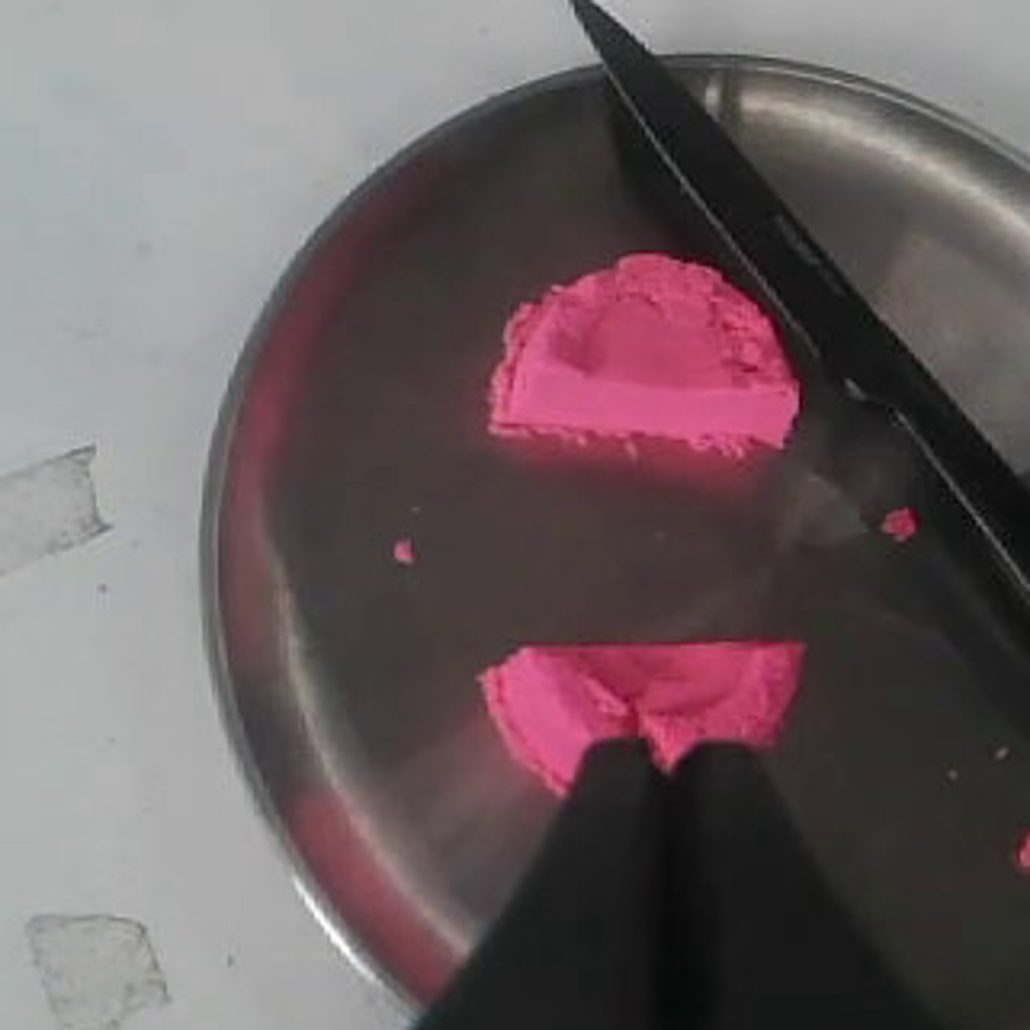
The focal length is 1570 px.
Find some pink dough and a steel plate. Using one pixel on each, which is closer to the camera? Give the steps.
Pink dough: at (559, 701), depth: about 32.4 cm
Steel plate: at (351, 450), depth: about 35.8 cm
Compare the depths: 32.4 < 35.8
Closer to the camera: pink dough
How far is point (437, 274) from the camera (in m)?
0.378
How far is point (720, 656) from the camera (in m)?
0.339
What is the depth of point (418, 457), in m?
0.363
